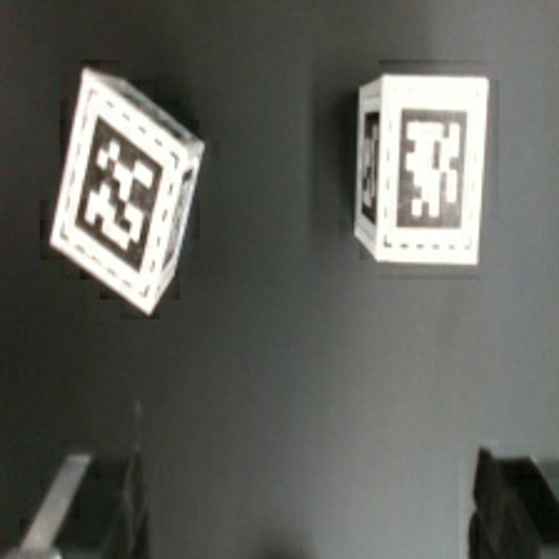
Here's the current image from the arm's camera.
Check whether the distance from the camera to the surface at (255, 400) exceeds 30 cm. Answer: No.
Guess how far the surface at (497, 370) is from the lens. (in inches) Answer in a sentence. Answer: The surface at (497, 370) lies at roughly 6 in from the camera.
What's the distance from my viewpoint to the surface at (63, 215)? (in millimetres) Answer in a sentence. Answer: The surface at (63, 215) appears at a camera distance of 113 mm.
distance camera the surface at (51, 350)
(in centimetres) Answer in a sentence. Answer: The camera sees the surface at (51, 350) at a depth of 15 cm.
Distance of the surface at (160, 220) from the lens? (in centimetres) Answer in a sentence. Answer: Seen from the camera, the surface at (160, 220) lies at a depth of 11 cm.
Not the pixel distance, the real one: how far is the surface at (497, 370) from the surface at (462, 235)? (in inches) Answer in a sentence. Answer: Measured point to point, the surface at (497, 370) and the surface at (462, 235) are 2 in apart.
